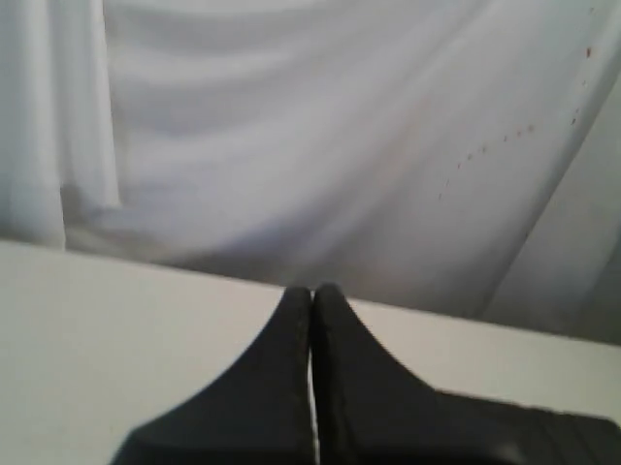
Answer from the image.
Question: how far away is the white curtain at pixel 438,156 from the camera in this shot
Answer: About 81.0 centimeters.

